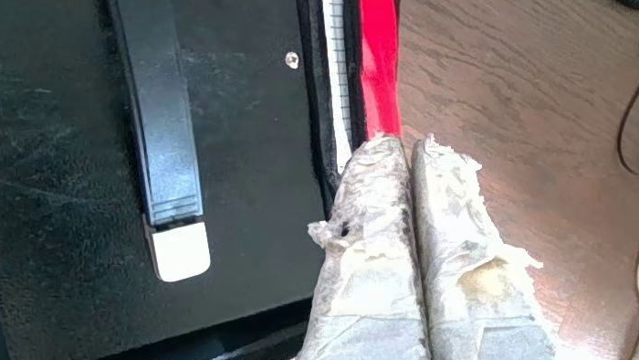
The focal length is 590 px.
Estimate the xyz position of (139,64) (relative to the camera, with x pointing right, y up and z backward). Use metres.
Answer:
(-0.077, 0.049, -0.259)

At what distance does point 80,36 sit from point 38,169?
0.201ft

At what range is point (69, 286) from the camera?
10.85 inches

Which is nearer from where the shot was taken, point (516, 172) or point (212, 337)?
point (212, 337)

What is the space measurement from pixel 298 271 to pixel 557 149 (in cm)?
38.8

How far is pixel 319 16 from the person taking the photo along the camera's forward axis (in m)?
0.310

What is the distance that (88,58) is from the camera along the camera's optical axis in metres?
0.269

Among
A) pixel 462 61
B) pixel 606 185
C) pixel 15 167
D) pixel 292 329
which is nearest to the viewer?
pixel 15 167

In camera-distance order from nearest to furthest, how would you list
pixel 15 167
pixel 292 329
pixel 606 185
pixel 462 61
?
pixel 15 167 < pixel 292 329 < pixel 462 61 < pixel 606 185

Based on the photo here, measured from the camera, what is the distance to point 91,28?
0.268 meters

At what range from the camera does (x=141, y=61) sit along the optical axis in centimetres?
25.9

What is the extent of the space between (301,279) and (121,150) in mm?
113

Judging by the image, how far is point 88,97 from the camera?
0.887 feet

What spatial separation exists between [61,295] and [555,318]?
0.521 meters

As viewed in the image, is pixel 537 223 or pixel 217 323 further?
pixel 537 223

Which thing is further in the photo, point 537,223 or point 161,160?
point 537,223

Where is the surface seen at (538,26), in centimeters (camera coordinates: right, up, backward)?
(21.1, 14.9, -56.5)

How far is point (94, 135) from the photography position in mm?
273

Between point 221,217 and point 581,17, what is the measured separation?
468 mm

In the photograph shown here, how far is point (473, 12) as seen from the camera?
20.86 inches

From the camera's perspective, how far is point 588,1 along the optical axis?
588 millimetres

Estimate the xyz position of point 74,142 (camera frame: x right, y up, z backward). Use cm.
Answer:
(-10.9, 1.6, -27.0)

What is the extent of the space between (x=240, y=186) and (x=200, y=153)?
0.027 metres
